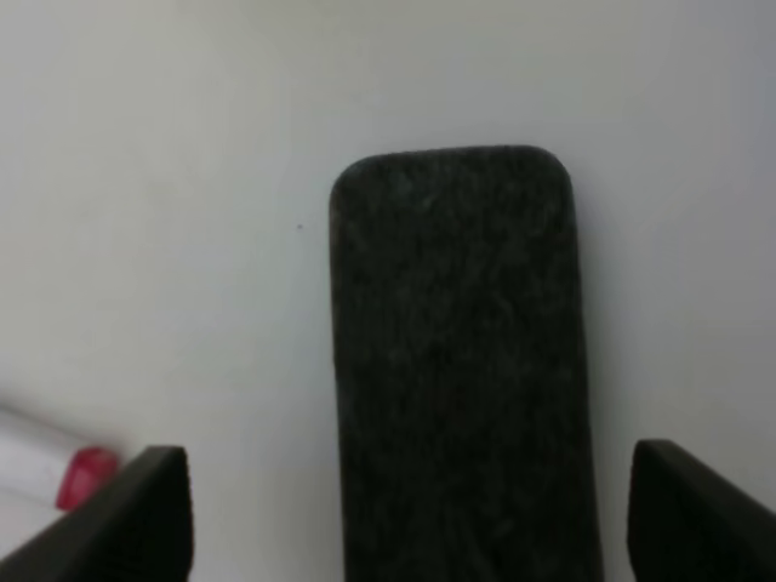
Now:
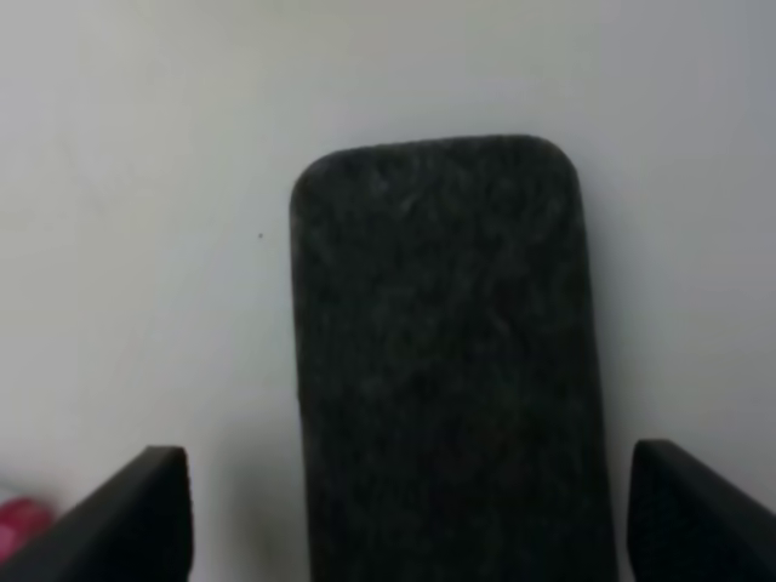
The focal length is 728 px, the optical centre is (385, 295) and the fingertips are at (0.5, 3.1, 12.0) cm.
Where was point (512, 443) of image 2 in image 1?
[512, 404]
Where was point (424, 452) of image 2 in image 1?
[435, 407]
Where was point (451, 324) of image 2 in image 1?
[463, 303]
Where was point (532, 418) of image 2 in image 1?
[529, 384]
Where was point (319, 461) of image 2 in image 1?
[351, 416]
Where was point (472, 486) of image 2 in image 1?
[474, 437]
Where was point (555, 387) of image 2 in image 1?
[549, 357]
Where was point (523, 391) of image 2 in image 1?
[522, 360]
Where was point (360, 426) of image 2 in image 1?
[383, 387]
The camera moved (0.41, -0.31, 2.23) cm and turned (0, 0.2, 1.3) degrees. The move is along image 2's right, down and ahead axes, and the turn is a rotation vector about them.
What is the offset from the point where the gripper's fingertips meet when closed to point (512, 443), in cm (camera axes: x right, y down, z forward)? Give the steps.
In image 1: (512, 404)
Lens distortion: small
Corrected for the turn = (512, 404) rotated by (0, -0.2, -1.3) degrees = (512, 401)
Disparity in y = 401 - 443 = -42 px
Pixels from centre = 401 - 295 = 106 px
Depth = (focal length * move down - pixels from centre * move ahead) / disparity = (728 * (-0.31) - 106 * 2.23) / (-42) = (-225.68 - 236.38) / (-42) = -462.06 / (-42) = 11.0 cm
Right of the camera = (x - centre x) * depth / focal length = (512 - 385) * 11.0 / 728 = 1.9 cm
Down from the camera = (y - centre y) * depth / focal length = (443 - 295) * 11.0 / 728 = 2.2 cm
Offset = (right, down, depth) - fingertips = (1.9, 2.2, 11.0) - (0.5, 3.1, 12.0) = (1.4, -0.9, -1.0) cm
Is that point where the fingertips would close? maybe
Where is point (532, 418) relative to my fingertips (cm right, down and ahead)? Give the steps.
In image 1: (529, 384)
Lens distortion: small
Corrected for the turn = (529, 384) rotated by (0, -0.2, -1.3) degrees = (528, 381)
Disparity in y = 381 - 418 = -37 px
Pixels from centre = 381 - 295 = 86 px
Depth = (focal length * move down - pixels from centre * move ahead) / disparity = (728 * (-0.31) - 86 * 2.23) / (-37) = (-225.68 - 191.78) / (-37) = -417.46 / (-37) = 11.3 cm
Right of the camera = (x - centre x) * depth / focal length = (532 - 385) * 11.3 / 728 = 2.3 cm
Down from the camera = (y - centre y) * depth / focal length = (418 - 295) * 11.3 / 728 = 1.9 cm
Offset = (right, down, depth) - fingertips = (2.3, 1.9, 11.3) - (0.5, 3.1, 12.0) = (1.8, -1.2, -0.7) cm
Is that point where the fingertips would close? maybe
